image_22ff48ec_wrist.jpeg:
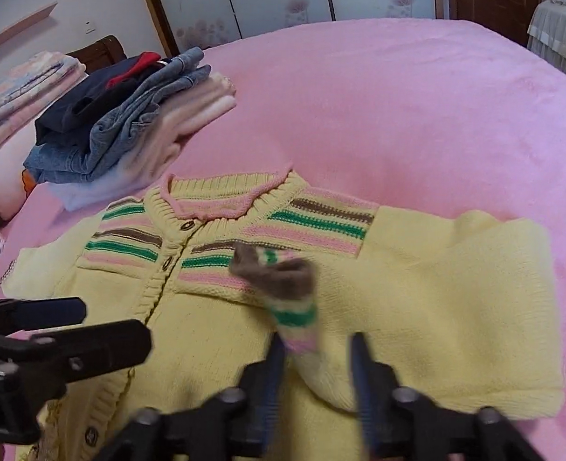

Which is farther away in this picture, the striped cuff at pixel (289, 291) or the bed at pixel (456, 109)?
Farther: the bed
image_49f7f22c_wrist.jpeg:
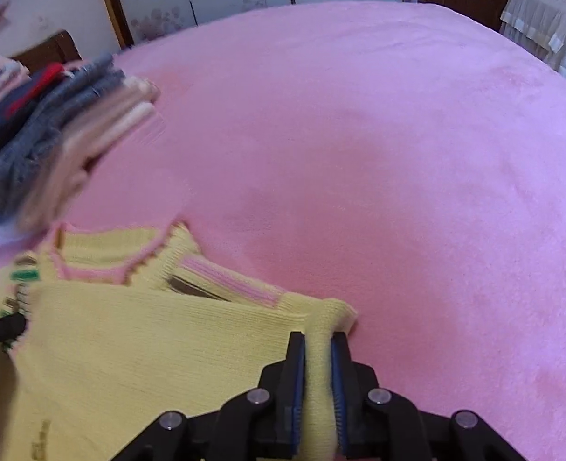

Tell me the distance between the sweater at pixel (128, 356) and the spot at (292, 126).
Looks like 202 mm.
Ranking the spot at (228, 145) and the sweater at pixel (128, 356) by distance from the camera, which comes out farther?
The spot at (228, 145) is more distant.
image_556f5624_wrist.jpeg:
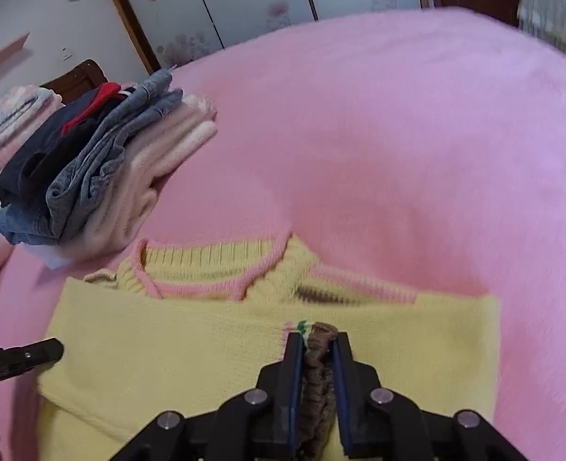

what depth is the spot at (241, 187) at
Its depth is about 255 mm.
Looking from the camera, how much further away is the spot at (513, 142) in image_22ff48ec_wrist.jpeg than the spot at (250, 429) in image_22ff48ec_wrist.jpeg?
Approximately 137 mm.
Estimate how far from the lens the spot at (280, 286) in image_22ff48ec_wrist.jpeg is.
About 118 mm.
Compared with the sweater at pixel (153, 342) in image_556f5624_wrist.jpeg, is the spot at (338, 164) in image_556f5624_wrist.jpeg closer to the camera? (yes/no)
No
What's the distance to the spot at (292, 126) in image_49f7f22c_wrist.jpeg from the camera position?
Somewhere near 228 mm.
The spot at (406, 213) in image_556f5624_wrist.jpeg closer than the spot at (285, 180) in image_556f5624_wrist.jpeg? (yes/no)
Yes
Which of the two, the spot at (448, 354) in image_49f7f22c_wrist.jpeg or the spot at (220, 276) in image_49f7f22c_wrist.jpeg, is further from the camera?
The spot at (220, 276) in image_49f7f22c_wrist.jpeg lies farther out.
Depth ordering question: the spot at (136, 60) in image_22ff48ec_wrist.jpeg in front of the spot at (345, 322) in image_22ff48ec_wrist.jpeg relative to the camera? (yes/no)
No
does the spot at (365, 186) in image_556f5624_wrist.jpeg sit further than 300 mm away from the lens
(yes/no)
No
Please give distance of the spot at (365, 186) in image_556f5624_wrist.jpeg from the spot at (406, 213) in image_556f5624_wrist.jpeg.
They're about 41 mm apart.
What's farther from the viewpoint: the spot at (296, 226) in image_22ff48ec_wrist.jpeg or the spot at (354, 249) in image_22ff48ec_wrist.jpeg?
The spot at (296, 226) in image_22ff48ec_wrist.jpeg is farther.
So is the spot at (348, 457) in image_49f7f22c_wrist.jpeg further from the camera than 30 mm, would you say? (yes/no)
Yes
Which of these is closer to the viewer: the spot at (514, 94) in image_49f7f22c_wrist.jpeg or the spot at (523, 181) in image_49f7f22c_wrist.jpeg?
Pretty sure it's the spot at (523, 181) in image_49f7f22c_wrist.jpeg.
